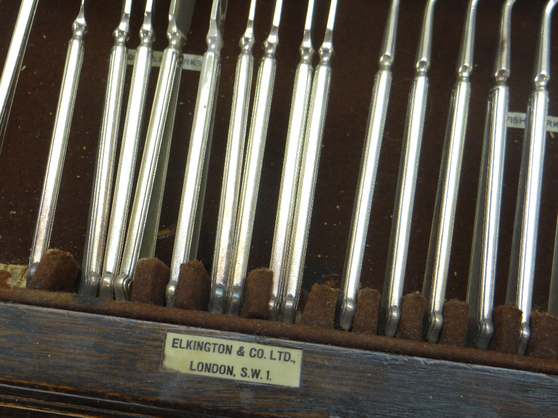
How long is the tapered metal handle at [58, 144]?
1) 10 cm
2) 15 cm
1) 10 cm
Length of the small white paper tag at [233, 360]?
1) 4 cm
2) 9 cm
1) 4 cm
Say how far the tapered metal handle at [58, 144] is from the small white paper tag at [233, 360].
1) 20 cm
2) 39 cm
3) 10 cm
3) 10 cm
